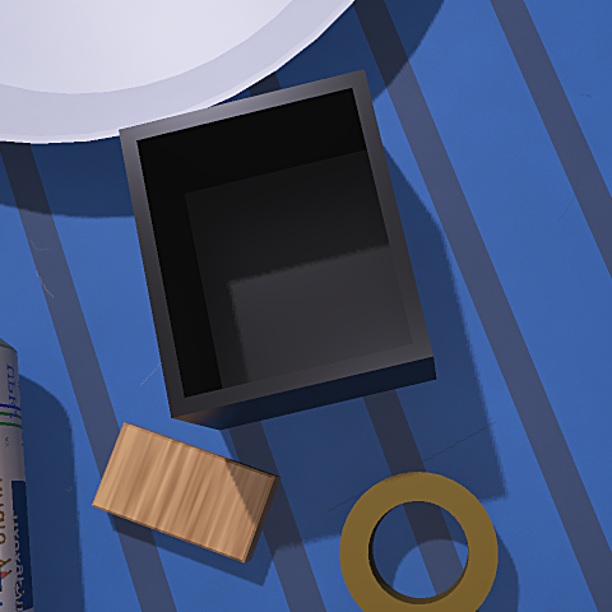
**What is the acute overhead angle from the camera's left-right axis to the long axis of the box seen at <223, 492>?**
approx. 20°

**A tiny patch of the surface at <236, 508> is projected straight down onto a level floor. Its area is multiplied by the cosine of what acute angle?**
approx. 0°

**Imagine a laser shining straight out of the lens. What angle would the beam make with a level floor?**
approx. 76°

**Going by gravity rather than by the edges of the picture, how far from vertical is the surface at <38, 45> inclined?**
approx. 90°

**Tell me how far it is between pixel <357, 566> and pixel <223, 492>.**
approx. 51 mm

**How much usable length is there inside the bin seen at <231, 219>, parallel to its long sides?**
approx. 81 mm

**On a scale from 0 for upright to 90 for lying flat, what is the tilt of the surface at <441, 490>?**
approx. 90°

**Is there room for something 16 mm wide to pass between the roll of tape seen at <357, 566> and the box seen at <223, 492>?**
yes

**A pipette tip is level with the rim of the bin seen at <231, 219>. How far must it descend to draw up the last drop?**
approx. 55 mm

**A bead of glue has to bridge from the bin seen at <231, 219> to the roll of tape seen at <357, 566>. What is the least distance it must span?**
approx. 29 mm

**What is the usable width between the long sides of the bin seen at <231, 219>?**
approx. 68 mm

